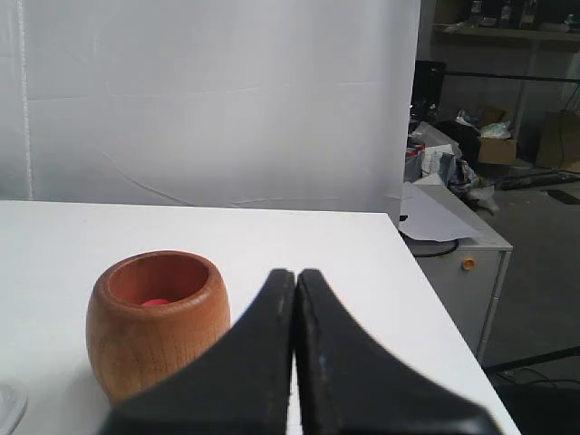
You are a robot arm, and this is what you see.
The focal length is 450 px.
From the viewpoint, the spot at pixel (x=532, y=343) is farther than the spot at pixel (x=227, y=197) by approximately 836 millimeters.
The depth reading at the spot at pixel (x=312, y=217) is 716 millimeters.
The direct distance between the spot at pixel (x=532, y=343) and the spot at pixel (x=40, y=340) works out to 1704 millimeters.
